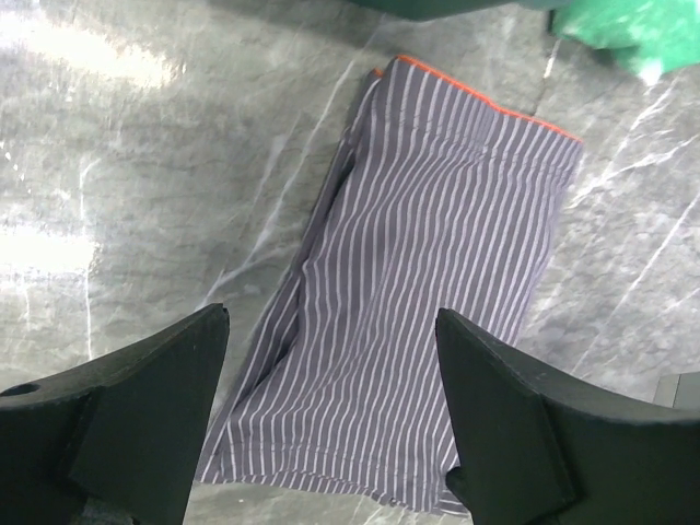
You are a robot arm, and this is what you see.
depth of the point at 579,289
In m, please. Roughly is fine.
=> Around 0.32 meters
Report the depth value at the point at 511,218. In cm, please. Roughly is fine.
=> Around 27 centimeters
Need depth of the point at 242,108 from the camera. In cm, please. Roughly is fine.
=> Around 19 centimeters
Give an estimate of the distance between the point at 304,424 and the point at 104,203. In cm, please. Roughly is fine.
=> Around 16 centimeters
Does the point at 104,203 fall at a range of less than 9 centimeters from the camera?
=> No
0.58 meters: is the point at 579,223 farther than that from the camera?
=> No
